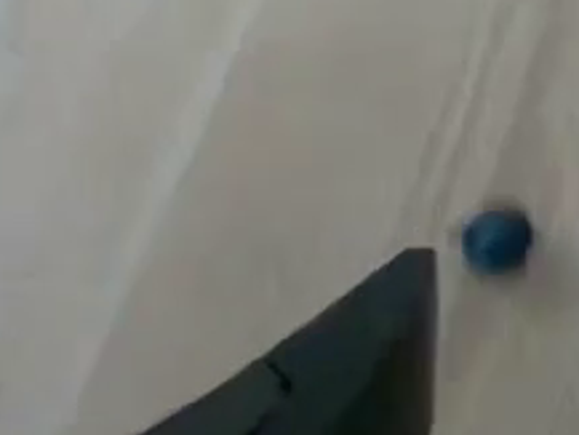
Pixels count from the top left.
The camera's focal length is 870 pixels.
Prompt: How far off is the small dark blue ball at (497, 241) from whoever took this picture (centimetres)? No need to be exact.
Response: About 17 cm from the camera.

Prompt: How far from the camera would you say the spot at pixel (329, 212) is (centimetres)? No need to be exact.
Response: Roughly 20 cm from the viewpoint.

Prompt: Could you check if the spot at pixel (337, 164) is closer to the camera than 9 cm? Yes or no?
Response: No

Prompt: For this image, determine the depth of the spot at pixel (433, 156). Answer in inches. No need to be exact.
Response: Roughly 8 in from the viewpoint.

